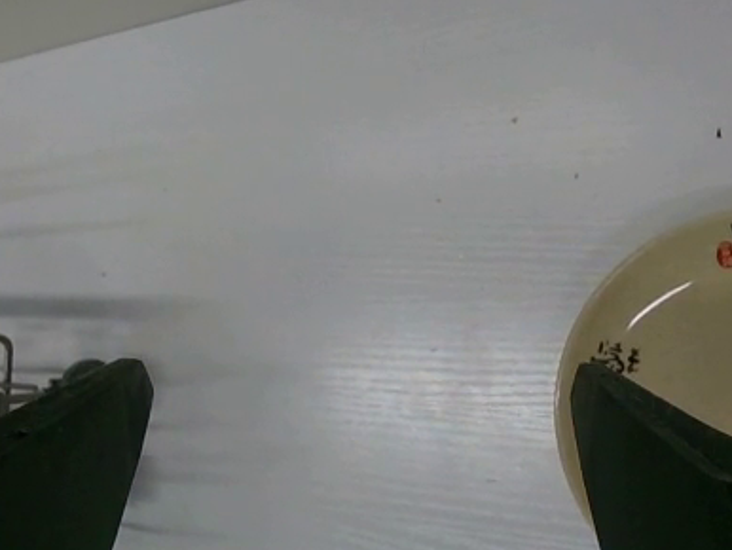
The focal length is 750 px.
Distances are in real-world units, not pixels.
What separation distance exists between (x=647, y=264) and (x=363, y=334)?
0.452 ft

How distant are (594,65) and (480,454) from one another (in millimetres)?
173

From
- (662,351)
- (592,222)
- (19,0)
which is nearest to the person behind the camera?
(662,351)

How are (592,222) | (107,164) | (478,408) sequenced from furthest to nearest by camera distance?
(107,164)
(478,408)
(592,222)

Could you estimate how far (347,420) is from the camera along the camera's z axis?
36.1 centimetres

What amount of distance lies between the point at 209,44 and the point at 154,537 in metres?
0.282

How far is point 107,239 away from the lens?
0.461 meters

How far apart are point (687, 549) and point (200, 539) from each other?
1.174ft

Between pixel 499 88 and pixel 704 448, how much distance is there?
10.19 inches

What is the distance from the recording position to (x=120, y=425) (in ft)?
0.446

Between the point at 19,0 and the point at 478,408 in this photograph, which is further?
the point at 19,0

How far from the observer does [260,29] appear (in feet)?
1.336

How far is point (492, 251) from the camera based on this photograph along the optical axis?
0.328 m

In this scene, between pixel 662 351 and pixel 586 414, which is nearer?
pixel 586 414

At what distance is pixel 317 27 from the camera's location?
386 mm

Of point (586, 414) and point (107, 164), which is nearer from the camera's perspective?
point (586, 414)

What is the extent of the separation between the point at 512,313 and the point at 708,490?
0.777 ft

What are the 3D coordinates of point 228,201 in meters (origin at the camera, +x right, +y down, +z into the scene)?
(-0.075, -0.040, 0.411)

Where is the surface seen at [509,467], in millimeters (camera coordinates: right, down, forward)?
(62, 83, 317)

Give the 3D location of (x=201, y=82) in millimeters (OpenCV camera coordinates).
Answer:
(-93, -110, 428)

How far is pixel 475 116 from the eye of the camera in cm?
33.6

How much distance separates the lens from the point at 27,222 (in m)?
0.504

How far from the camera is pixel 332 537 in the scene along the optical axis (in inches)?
14.20
